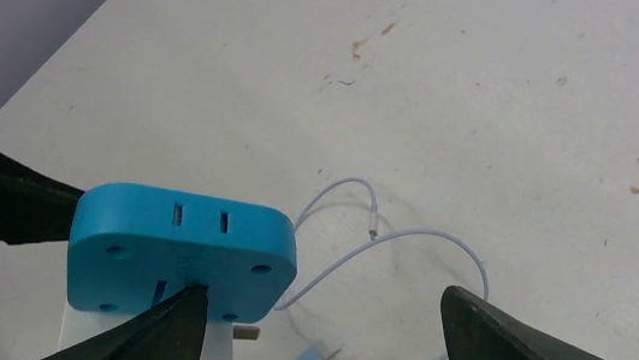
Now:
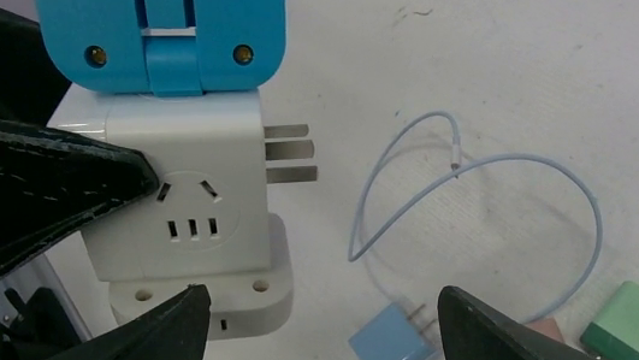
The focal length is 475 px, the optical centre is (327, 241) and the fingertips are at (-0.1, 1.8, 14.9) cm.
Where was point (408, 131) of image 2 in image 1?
[330, 191]
